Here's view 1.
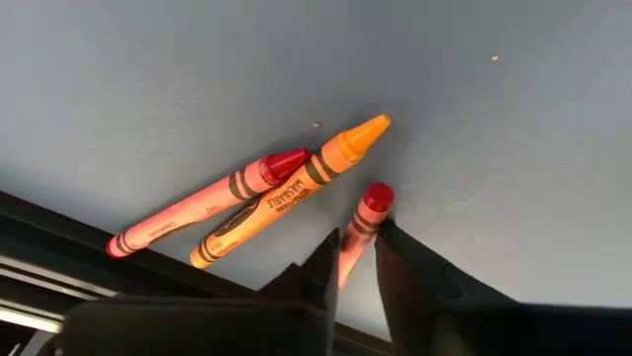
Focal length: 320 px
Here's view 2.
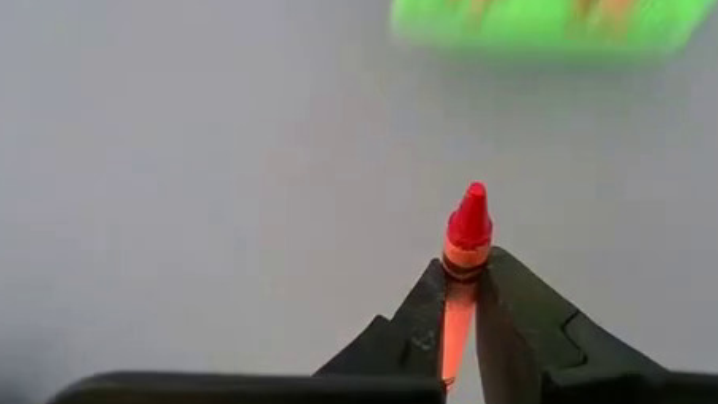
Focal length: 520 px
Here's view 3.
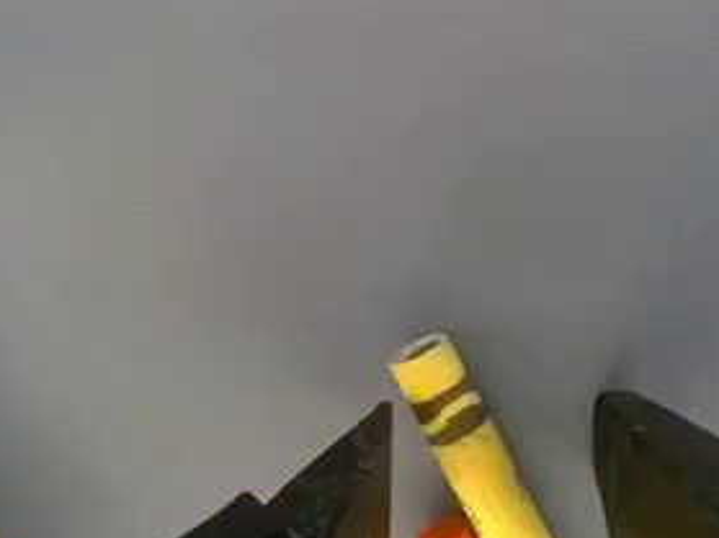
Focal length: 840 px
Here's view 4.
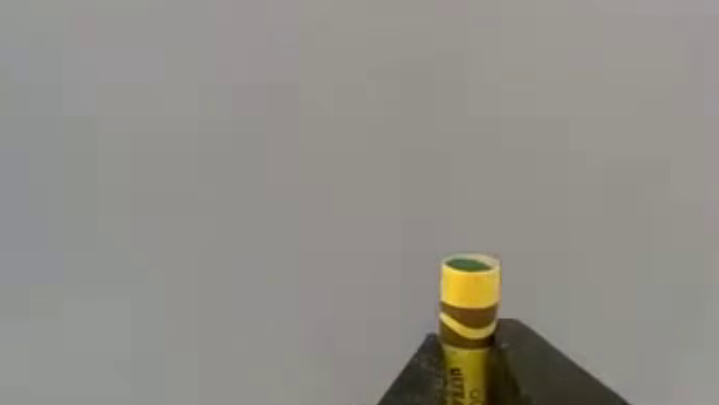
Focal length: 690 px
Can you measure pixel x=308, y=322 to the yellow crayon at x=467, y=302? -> 5.3 cm.
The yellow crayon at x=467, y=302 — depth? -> 9.5 cm.
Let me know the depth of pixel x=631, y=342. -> 13.8 cm.
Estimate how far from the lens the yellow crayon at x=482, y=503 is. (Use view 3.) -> 9.8 cm.
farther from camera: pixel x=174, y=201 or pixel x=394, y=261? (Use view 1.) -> Pixel x=174, y=201.
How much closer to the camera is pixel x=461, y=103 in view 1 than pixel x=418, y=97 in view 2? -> 17.2 cm.
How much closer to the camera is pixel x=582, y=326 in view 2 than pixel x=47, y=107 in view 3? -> 3.2 cm.
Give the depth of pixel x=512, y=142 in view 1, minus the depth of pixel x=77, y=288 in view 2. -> -20.3 cm.
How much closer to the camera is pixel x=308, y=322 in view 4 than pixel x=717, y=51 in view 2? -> 7.3 cm.
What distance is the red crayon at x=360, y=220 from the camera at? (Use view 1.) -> 9.7 cm.
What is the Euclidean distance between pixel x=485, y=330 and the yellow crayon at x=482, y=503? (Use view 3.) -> 2.0 cm.
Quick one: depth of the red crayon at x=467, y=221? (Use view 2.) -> 9.4 cm.
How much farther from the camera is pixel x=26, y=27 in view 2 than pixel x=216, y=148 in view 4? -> 16.3 cm.
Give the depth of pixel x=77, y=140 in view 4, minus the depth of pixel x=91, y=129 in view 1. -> 5.2 cm.
